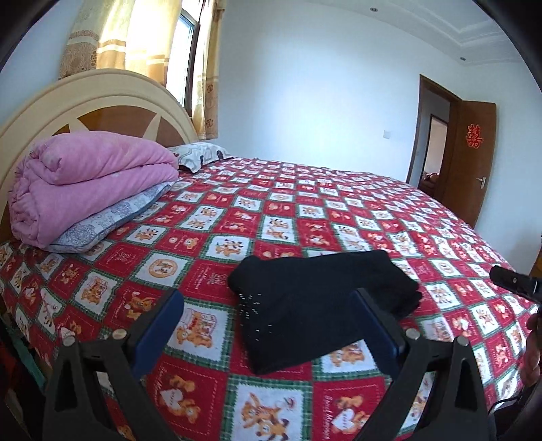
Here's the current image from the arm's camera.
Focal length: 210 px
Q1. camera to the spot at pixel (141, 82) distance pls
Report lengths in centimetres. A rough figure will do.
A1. 73

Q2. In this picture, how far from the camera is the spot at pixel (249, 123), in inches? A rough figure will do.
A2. 84

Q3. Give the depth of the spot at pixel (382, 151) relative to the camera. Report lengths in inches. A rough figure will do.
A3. 84

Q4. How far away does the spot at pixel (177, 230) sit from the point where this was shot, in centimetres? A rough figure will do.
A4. 44

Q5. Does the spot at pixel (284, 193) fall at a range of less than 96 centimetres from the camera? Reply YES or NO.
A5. YES

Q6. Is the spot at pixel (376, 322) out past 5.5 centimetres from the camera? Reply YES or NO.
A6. YES

